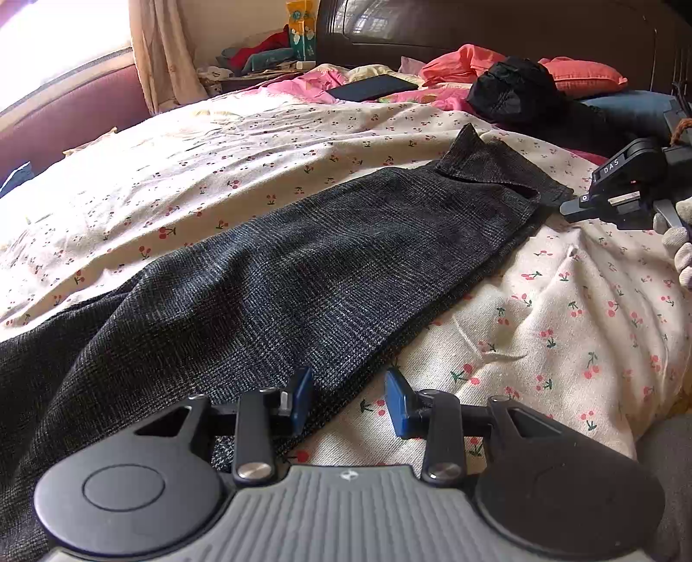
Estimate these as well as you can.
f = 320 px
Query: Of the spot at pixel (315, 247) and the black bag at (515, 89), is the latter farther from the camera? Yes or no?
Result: yes
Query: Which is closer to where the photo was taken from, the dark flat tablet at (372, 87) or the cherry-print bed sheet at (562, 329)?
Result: the cherry-print bed sheet
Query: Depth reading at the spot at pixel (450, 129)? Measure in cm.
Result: about 48.2 cm
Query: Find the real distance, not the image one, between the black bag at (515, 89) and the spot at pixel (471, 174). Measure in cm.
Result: about 26.0 cm
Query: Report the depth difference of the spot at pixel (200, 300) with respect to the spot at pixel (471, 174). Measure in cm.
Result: about -16.0 cm
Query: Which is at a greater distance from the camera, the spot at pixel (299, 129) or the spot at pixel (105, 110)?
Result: the spot at pixel (105, 110)
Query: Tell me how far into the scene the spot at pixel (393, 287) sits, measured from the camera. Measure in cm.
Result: about 20.5 cm
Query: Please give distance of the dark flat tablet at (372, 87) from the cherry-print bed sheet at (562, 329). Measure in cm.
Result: about 83.4 cm
